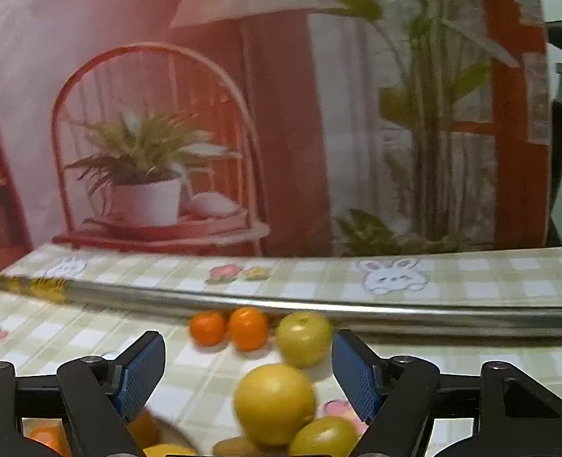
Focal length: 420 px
Input: The yellow-green fruit at (304, 336) is how far from the camera? I need it in inches. Digits only.
Output: 13.2
Input: am i right that the long metal pole at (383, 310) is further from camera than the large yellow fruit at (273, 404)
Output: yes
Input: Which is nearer in depth, pixel (475, 148) or pixel (99, 427)?
Output: pixel (99, 427)
Input: Pixel (95, 176) — depth? I need it in inches. Digits only.
Output: 30.7
Input: What distance separates pixel (515, 27) from the camera? I need it in inches. Digits only.
Output: 22.2
Input: Work out how far pixel (542, 284) is from the camera's viewpoint. I need it in inches. Digits only.
Output: 15.9
Input: If I'm looking through this camera, how far away is pixel (96, 21)? I need it in inches. Digits only.
Output: 26.0
